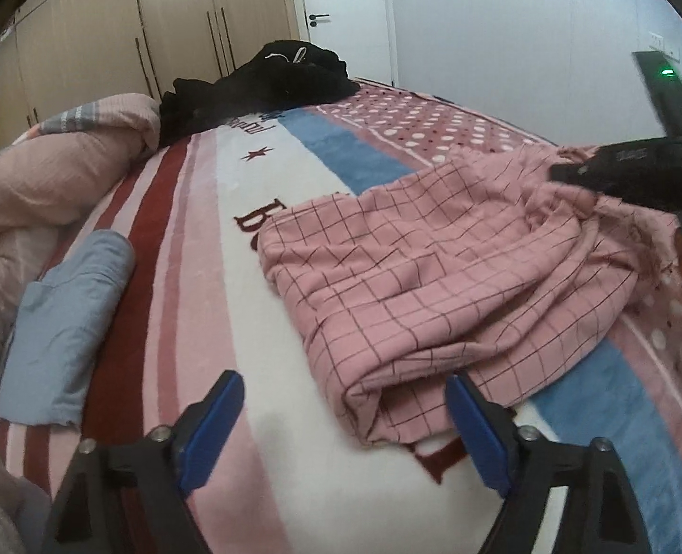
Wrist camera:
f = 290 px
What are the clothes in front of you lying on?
They are lying on a bed covered with a striped and dotted blanket.
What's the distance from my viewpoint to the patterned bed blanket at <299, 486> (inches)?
roughly 4.4 inches
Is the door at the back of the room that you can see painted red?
No, it's white.
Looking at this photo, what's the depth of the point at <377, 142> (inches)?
roughly 15.2 inches
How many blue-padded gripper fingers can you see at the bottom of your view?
Two.
